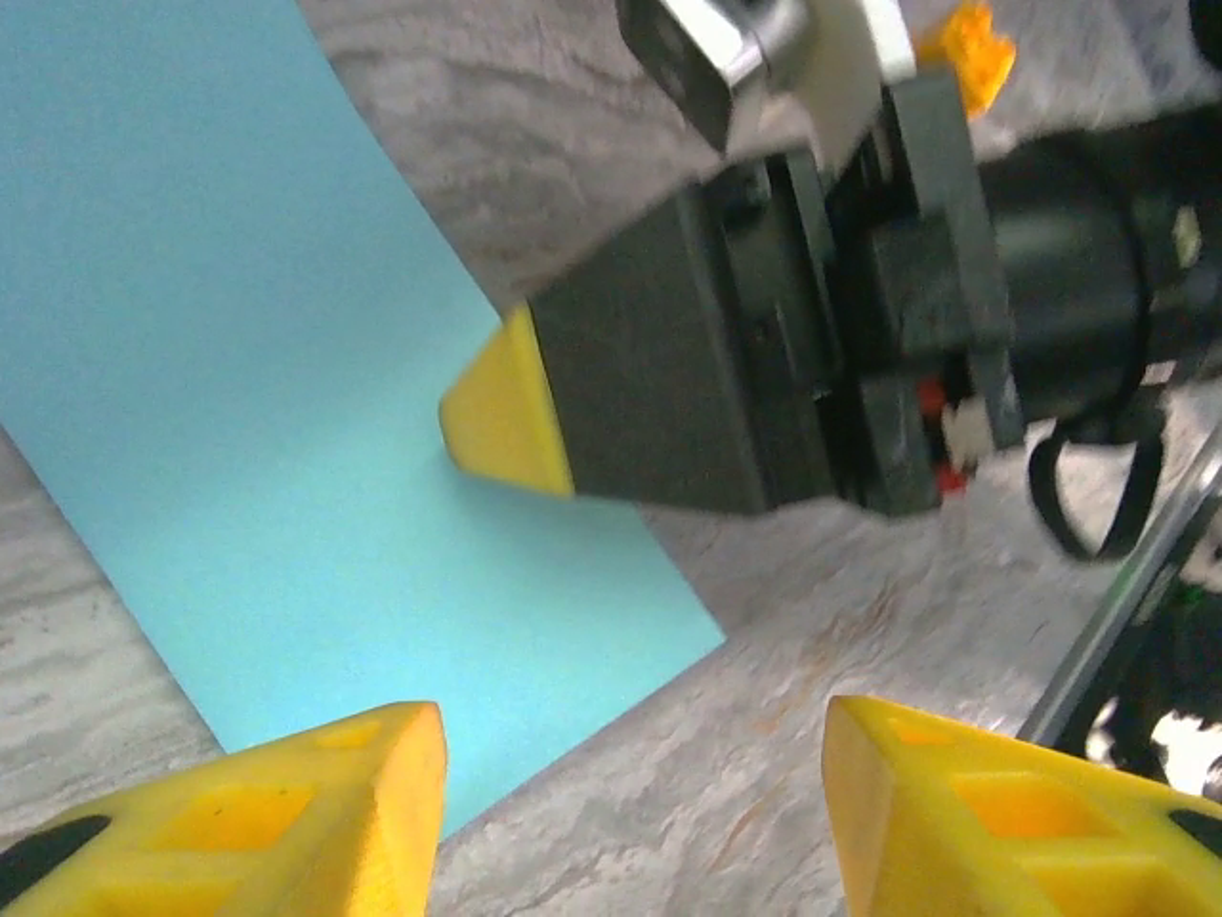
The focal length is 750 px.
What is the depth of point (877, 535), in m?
0.260
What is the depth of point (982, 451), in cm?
11.4
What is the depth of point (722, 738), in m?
0.214
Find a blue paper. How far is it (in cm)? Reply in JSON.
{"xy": [239, 316], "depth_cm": 16.6}
